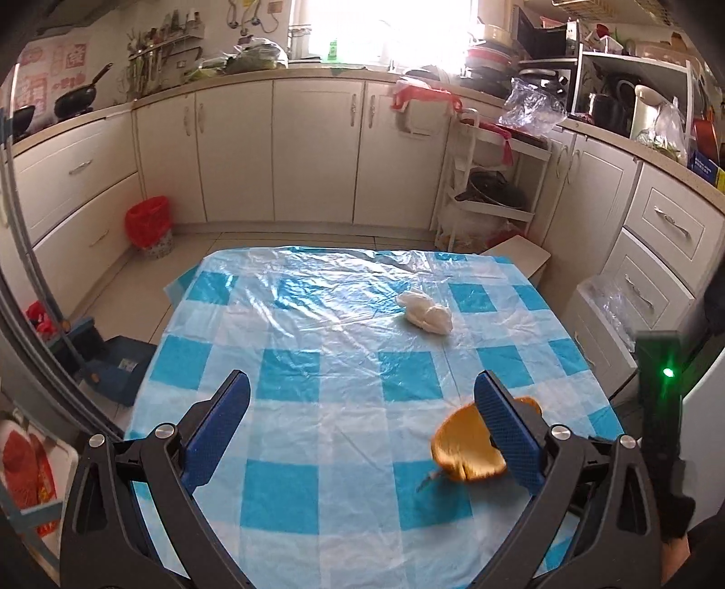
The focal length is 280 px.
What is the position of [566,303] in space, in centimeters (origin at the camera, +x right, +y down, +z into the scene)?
(71.7, 3.0, 78.2)

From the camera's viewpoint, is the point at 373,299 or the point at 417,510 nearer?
the point at 417,510

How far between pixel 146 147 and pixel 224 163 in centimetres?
45.7

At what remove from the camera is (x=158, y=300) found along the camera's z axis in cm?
85.1

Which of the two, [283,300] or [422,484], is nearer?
[422,484]

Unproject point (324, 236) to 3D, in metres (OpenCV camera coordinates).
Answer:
(-0.166, -0.268, 1.268)

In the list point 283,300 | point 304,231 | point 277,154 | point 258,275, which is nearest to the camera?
point 283,300

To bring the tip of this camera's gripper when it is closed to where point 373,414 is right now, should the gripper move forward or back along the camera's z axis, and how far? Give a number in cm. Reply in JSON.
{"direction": "forward", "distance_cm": 8.2}

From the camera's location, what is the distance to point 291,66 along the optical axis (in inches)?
44.88

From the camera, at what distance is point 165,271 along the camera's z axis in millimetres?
986

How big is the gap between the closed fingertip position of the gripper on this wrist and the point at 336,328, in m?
0.155

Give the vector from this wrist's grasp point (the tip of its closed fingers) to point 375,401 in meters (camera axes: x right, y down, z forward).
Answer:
(0.013, 0.055, 0.092)

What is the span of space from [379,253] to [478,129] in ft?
2.322

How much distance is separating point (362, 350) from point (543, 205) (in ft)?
3.416

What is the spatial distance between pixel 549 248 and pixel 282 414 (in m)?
1.072

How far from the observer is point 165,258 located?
3.453 feet

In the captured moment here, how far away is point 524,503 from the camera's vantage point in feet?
0.473

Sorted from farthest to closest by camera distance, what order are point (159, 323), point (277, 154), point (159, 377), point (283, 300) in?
point (277, 154) > point (159, 323) > point (283, 300) > point (159, 377)

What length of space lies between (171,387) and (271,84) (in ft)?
3.652

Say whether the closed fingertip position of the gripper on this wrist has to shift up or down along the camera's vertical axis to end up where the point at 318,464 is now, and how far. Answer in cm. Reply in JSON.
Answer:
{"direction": "down", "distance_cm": 8.9}

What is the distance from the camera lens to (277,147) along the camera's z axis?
0.999 metres

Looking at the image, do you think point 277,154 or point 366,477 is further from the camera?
point 277,154

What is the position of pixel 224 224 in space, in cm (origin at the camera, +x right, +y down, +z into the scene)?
(-65.3, -33.6, 120.5)

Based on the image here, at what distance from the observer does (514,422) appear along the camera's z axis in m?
0.074

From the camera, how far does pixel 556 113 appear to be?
2.093 feet

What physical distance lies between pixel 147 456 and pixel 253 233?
1325 mm

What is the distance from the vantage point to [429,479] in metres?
0.169
